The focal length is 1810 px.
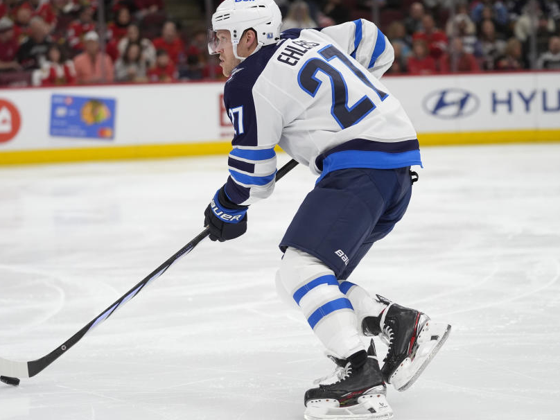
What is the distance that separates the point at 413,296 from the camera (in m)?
6.62

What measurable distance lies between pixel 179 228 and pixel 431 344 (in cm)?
547

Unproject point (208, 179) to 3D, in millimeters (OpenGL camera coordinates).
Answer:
(-559, 243, -14254)

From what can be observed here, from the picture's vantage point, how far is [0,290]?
7229mm

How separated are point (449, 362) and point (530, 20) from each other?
14911 millimetres

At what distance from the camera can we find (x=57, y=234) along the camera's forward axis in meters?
9.76

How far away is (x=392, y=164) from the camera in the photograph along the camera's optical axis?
171 inches

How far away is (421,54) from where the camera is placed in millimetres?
19138

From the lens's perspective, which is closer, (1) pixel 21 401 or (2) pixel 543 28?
(1) pixel 21 401

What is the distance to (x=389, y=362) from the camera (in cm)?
453

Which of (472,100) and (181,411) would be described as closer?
(181,411)

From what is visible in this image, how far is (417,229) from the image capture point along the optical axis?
9.34m

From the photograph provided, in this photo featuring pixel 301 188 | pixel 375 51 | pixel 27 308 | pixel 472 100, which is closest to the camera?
pixel 375 51

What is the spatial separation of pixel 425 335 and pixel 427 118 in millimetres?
14586

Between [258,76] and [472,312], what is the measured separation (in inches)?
82.9

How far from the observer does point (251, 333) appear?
5.77 metres

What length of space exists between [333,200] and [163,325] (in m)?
1.96

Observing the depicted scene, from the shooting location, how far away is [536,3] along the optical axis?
777 inches

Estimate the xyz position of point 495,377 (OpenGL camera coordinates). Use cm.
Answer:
(57, -44, -476)

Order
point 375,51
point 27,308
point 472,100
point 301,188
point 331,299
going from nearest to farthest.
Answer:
point 331,299, point 375,51, point 27,308, point 301,188, point 472,100

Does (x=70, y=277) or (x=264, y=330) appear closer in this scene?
(x=264, y=330)

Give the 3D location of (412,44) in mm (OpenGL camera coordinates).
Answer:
(1408, 1763, -19324)

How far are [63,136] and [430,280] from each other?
11.2 metres
